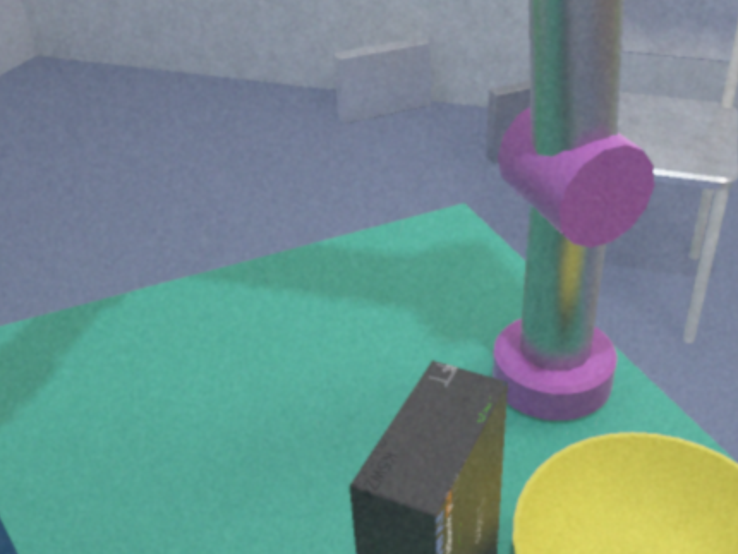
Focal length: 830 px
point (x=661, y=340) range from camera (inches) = 78.6
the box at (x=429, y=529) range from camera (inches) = 13.5
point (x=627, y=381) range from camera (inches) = 25.0
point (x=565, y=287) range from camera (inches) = 21.8
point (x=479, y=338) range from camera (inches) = 27.1
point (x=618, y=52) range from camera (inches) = 18.4
